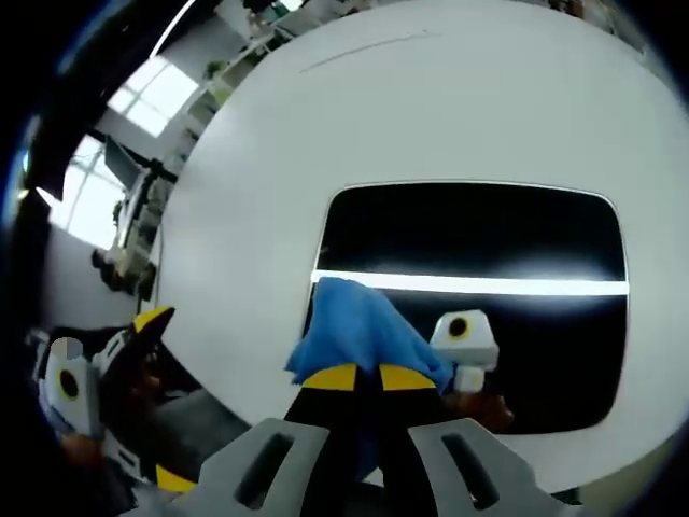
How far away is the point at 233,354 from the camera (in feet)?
0.637

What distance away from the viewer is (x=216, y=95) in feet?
7.930

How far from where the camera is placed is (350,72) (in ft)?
0.851

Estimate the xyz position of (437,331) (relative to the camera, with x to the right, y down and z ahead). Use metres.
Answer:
(0.046, 0.039, 0.122)

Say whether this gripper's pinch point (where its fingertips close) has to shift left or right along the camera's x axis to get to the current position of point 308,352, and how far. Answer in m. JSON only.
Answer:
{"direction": "left", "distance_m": 0.039}

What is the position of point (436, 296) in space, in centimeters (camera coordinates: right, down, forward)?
(4.7, 2.0, 12.8)

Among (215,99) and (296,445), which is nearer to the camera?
(296,445)

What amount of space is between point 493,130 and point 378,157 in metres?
0.106

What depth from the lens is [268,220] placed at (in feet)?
0.721

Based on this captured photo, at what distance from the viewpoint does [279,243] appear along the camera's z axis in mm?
202

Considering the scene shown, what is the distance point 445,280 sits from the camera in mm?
128

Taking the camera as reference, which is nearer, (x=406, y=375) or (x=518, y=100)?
(x=406, y=375)

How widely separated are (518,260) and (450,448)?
0.108 meters

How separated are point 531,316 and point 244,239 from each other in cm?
26.6

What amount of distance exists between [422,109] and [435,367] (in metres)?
0.220

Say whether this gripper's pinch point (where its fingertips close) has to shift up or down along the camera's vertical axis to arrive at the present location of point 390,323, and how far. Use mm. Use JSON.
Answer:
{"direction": "up", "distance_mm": 24}

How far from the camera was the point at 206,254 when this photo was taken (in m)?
0.268

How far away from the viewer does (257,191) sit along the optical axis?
24.8cm

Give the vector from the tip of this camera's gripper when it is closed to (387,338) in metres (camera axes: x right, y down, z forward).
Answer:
(0.004, -0.017, -0.016)

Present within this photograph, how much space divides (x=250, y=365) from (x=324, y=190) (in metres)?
0.177

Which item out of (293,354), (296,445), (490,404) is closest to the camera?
(296,445)

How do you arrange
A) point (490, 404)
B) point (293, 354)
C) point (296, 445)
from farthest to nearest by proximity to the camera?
point (293, 354) > point (490, 404) > point (296, 445)

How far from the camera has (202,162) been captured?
421 millimetres

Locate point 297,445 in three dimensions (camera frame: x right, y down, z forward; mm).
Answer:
(-18, 54, 50)

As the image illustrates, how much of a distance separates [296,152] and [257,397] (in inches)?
10.34

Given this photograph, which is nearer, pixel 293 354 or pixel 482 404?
pixel 482 404

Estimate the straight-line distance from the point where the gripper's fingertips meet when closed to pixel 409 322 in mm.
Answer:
29
